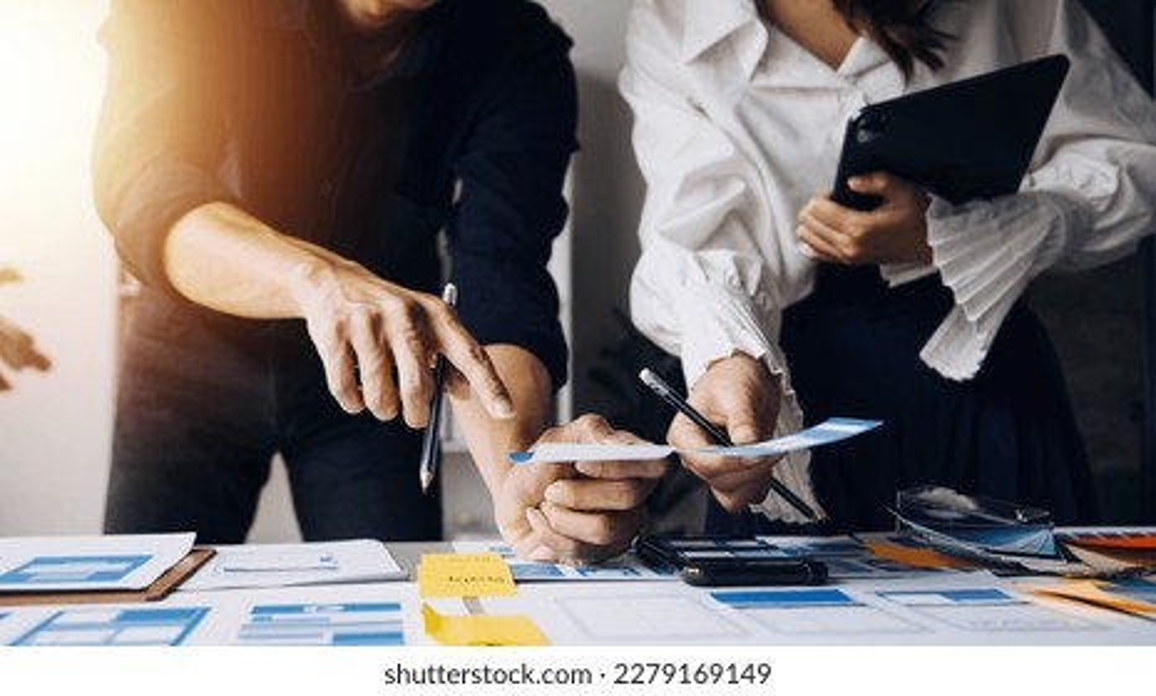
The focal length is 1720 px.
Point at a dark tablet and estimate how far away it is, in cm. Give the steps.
Pixel: (955, 132)
Endpoints: (836, 175), (1055, 100)
Apparent size = √((1055 - 836)² + (175 - 100)²) = 231 px
Real size ≈ 21.6 cm
Depth = focal length × real size / apparent size = 1720 × 21.6 / 231 = 160.8 cm
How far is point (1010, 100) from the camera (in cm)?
159.9
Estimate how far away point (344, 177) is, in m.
1.79
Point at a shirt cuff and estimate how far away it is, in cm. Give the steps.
Pixel: (983, 272)
Endpoints: (943, 374), (1015, 197)
Apparent size = √((1015 - 943)² + (374 - 197)²) = 191 px
Real size ≈ 19.2 cm
Depth = focal length × real size / apparent size = 1720 × 19.2 / 191 = 172.9 cm
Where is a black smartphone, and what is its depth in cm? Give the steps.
Pixel: (729, 560)
Endpoints: (635, 548), (826, 572)
Apparent size = √((826 - 635)² + (572 - 548)²) = 193 px
Real size ≈ 14.8 cm
Depth = focal length × real size / apparent size = 1720 × 14.8 / 193 = 131.9 cm
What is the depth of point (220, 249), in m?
1.57
